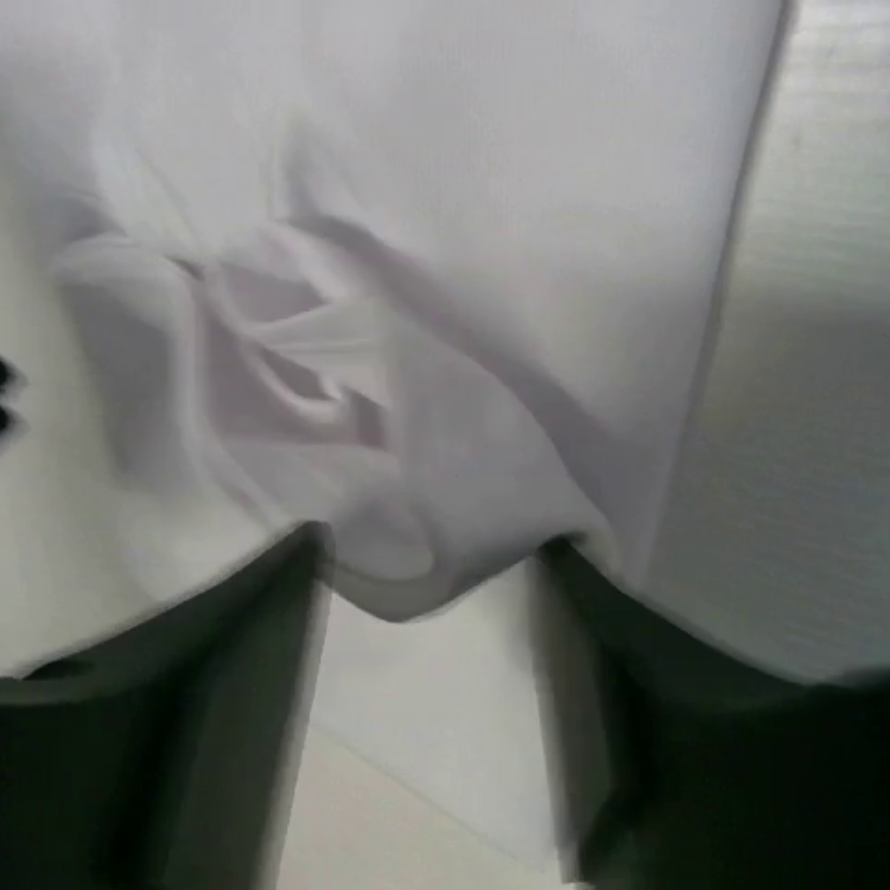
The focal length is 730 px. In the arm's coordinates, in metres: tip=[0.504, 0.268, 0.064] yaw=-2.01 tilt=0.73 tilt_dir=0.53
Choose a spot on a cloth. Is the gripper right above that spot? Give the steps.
Cloth: at (421, 557)
Where the gripper would land: (458, 514)
Gap right in the image ≈ -0.007 m
Gap up in the image ≈ -0.012 m
Image right, in the arm's axes = (cos(yaw), sin(yaw)) = (cos(-2.01), sin(-2.01)) = (-0.425, -0.905)
Image up, in the arm's axes = (-sin(yaw), cos(yaw)) = (0.905, -0.425)
Move = gap right × image right + gap up × image up = -0.007 × (-0.425, -0.905) + (-0.012) × (0.905, -0.425) = (-0.008, 0.011) m
Target = tip + move = (0.504, 0.268) + (-0.008, 0.011) = (0.496, 0.279) m
Distance to move = √((-0.008)² + 0.011²) = 0.014 m
Lined up (within 0.02 m)? 0.014 < 0.02, so yes
